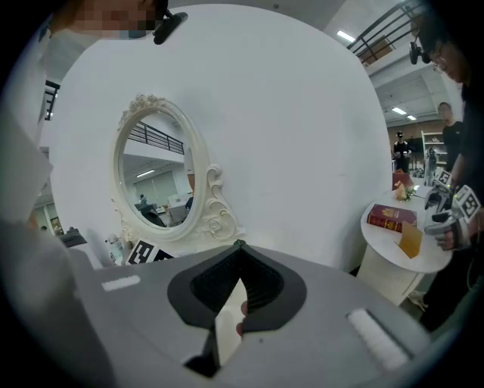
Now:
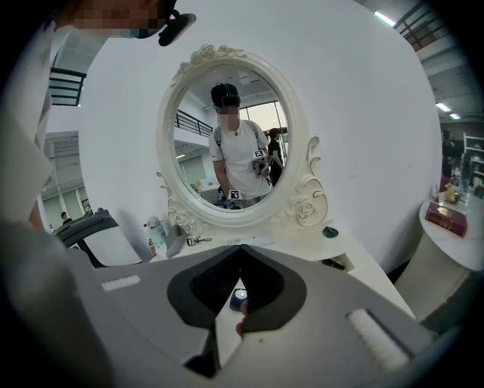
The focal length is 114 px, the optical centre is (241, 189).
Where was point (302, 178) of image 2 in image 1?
[207, 201]
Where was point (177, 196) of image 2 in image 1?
[126, 217]
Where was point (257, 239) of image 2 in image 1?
[180, 250]
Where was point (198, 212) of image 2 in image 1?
[141, 230]
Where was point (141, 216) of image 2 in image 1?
[102, 234]
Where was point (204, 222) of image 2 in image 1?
[147, 238]
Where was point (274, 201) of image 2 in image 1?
[189, 220]
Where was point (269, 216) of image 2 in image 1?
[188, 232]
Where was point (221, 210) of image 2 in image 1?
[157, 228]
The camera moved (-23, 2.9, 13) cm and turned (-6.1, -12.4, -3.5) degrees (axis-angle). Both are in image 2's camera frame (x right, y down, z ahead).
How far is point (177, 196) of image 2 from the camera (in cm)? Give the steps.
Match in image 1: (126, 217)
Lens distortion: too large to triangulate
Depth ≈ 43.2 cm
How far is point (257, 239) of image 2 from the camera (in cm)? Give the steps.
Match in image 1: (180, 250)
Lens distortion: too large to triangulate
Depth ≈ 37.1 cm
